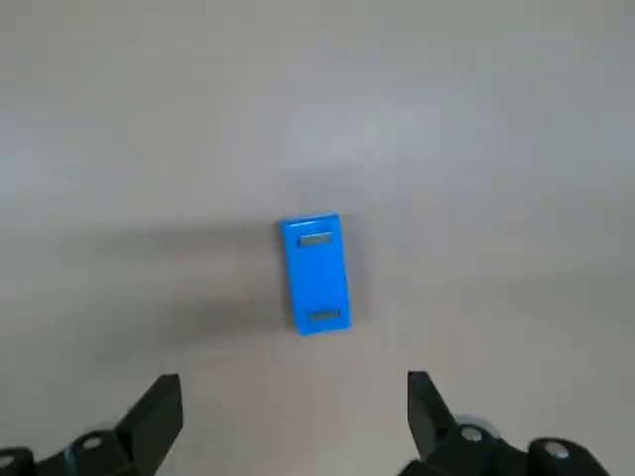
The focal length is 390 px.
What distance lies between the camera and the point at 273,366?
1.324 feet

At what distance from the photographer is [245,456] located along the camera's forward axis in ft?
1.37

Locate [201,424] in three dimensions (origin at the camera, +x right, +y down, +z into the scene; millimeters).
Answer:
(-125, 198, 408)

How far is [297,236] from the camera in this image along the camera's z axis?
0.36 metres

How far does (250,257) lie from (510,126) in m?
0.29

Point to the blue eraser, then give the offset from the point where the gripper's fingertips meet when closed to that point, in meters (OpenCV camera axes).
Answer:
(317, 274), offset (0.007, -0.022, 0.207)

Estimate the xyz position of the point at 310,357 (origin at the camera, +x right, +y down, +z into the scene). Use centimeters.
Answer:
(-0.9, 12.4, 40.4)

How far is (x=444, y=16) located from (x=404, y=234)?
21.2 cm

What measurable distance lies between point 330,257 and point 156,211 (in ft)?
0.58

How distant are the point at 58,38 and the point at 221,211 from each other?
0.699 ft

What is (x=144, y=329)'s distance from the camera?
391 mm

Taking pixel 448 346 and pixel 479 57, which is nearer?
pixel 479 57

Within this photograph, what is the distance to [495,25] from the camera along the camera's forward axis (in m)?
0.37

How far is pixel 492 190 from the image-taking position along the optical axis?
1.274ft

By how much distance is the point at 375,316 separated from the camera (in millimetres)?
401

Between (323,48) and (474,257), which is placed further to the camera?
(474,257)

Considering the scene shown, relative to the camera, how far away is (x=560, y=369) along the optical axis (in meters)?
0.42
